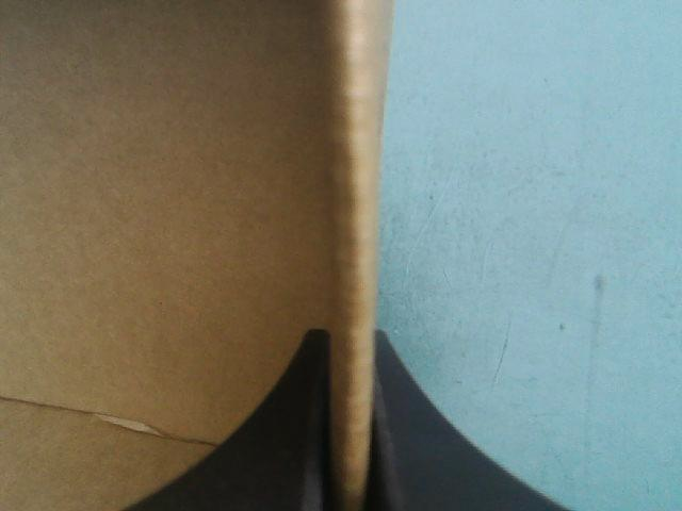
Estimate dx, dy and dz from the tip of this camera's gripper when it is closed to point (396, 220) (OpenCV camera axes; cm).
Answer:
(3.7, -3.9, 22.5)

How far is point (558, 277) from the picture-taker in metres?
0.34

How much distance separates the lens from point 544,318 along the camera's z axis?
0.33m

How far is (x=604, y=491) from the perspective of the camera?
31.0cm

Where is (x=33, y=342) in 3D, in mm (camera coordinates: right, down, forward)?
(-117, 43, 203)

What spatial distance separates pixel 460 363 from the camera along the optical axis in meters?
0.33

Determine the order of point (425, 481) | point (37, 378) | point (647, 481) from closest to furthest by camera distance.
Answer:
point (425, 481), point (37, 378), point (647, 481)

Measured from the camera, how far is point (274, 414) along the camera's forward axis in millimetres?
84

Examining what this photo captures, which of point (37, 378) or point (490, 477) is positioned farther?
point (37, 378)

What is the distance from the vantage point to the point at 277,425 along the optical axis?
8.0cm

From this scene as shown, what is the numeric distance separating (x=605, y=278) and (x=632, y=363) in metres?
0.05

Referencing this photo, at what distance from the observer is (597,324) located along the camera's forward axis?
33.0cm

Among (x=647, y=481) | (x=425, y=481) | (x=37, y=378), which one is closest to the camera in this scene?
(x=425, y=481)

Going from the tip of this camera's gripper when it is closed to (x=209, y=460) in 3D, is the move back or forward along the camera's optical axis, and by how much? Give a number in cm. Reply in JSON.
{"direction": "back", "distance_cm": 5.3}

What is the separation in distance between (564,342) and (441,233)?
0.10 m

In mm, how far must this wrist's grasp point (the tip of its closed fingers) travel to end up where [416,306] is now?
219

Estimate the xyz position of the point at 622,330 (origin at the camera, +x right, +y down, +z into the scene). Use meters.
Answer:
(0.175, 0.062, 0.329)

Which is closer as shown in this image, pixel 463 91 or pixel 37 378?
pixel 37 378

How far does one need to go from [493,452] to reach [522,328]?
0.08m

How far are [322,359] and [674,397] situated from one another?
12.13 inches

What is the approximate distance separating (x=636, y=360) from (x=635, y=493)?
0.08 metres

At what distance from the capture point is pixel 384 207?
35.0 cm

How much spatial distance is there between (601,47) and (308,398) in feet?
1.22

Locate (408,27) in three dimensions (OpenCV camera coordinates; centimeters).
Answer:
(4.9, -14.5, 37.7)

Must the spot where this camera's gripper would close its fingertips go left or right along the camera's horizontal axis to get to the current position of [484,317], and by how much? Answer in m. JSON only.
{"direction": "right", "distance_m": 0.090}

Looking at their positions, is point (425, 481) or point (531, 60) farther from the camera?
point (531, 60)

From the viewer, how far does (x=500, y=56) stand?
37.0cm
